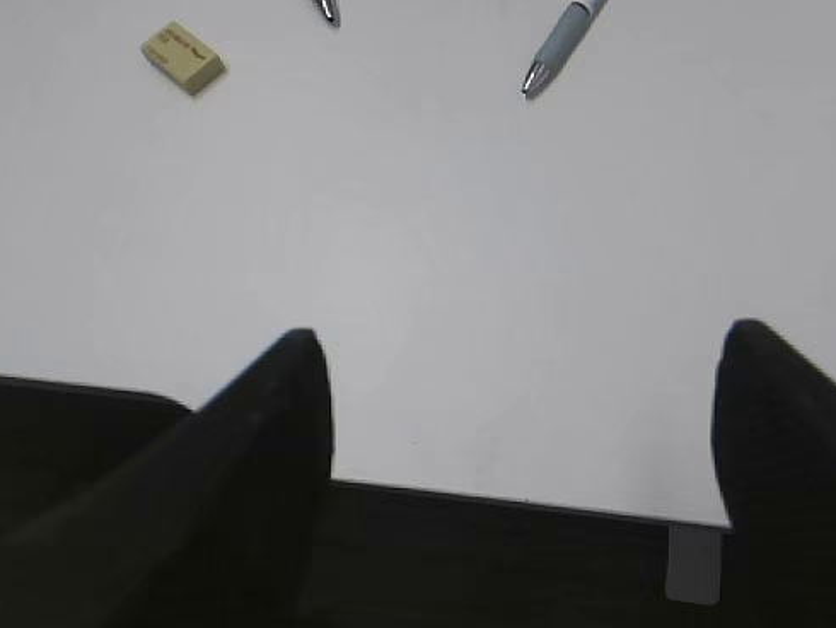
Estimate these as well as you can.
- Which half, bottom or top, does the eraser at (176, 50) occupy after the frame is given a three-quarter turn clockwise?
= bottom
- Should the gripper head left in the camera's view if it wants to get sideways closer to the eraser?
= yes
